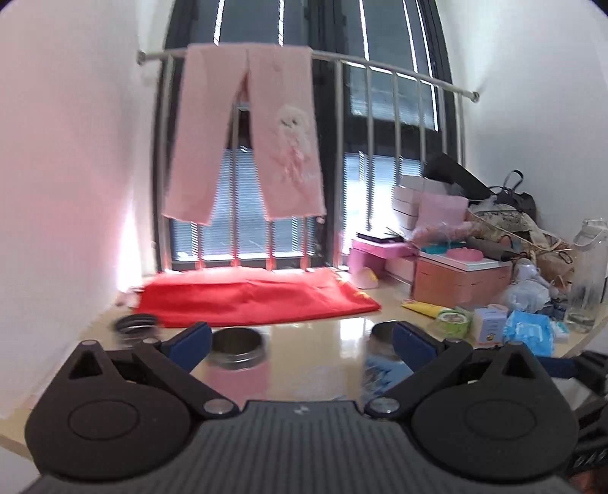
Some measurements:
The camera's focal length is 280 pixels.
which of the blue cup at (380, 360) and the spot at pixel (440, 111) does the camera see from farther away spot at pixel (440, 111)
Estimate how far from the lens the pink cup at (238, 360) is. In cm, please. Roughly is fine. 29
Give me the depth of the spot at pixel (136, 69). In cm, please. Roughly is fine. 75
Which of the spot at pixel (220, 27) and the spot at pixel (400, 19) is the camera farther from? spot at pixel (400, 19)
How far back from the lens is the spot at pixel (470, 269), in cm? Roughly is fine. 58
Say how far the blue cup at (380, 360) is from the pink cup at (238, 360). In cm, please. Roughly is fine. 16
